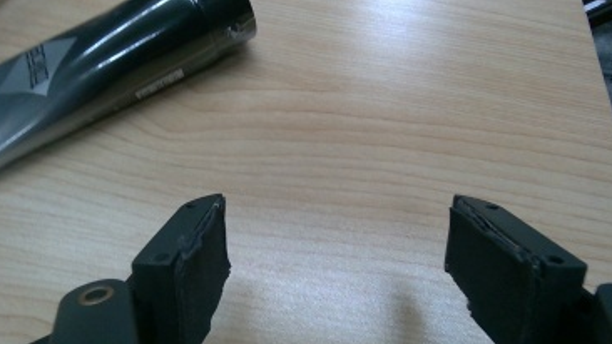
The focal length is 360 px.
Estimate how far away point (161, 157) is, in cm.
15.1
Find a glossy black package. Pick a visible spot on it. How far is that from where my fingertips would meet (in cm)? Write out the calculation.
Where the fingertips would meet: at (334, 219), depth ≈ 11.2 cm
Glossy black package: at (102, 65), depth ≈ 14.6 cm
Ahead = object depth - fingertip depth = 14.6 - 11.2 = 3.4 cm
Right of the fingertips ≈ -9.1 cm
Down from the fingertips ≈ -6.0 cm
Total distance = sqrt(ahead^2 + right^2 + down^2) = sqrt(3.4^2 + (-9.1)^2 + (-6.0)^2) = 11.4 cm
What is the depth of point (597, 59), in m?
0.186
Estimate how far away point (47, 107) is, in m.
0.142
